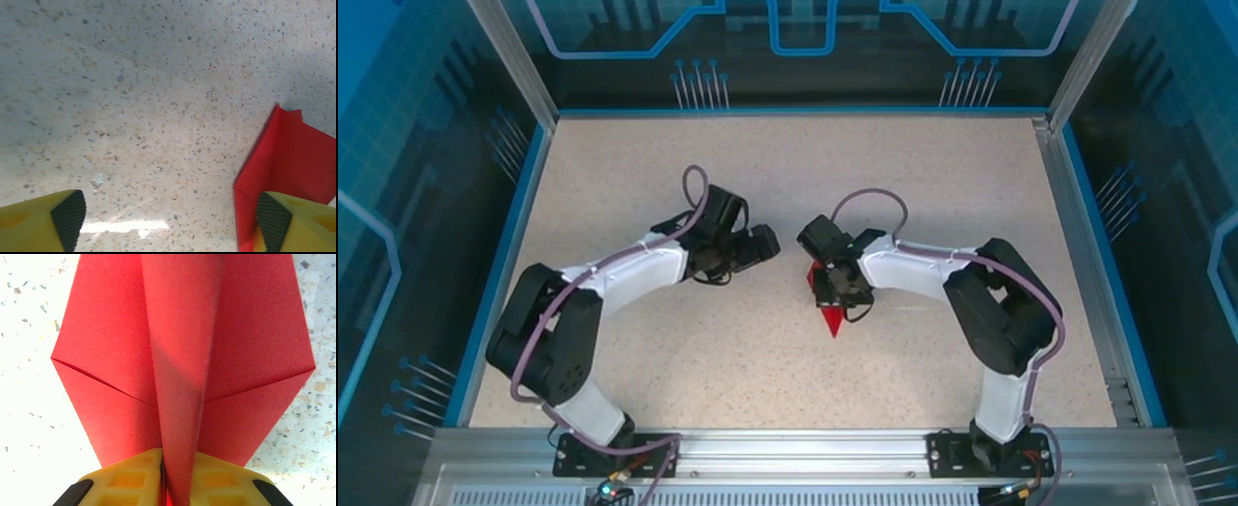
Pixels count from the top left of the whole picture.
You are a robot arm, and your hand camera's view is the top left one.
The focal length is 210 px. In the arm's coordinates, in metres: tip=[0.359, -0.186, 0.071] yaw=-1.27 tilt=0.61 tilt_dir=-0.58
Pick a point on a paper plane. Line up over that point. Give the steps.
Paper plane: at (294, 168)
Where the gripper would land: (131, 166)
Gap right in the picture ≈ 0.152 m
Gap up in the picture ≈ -0.018 m
Picture right, in the arm's axes = (cos(yaw), sin(yaw)) = (cos(-1.27), sin(-1.27)) = (0.296, -0.955)
Picture up, in the arm's axes = (-sin(yaw), cos(yaw)) = (0.955, 0.296)
Move = gap right × picture right + gap up × picture up = 0.152 × (0.296, -0.955) + (-0.018) × (0.955, 0.296) = (0.028, -0.150) m
New position = tip + move = (0.359, -0.186) + (0.028, -0.150) = (0.387, -0.336) m
Distance to move = √(0.028² + (-0.150)²) = 0.153 m
Already lined up (within 0.02 m)? 0.153 ≥ 0.02, so no
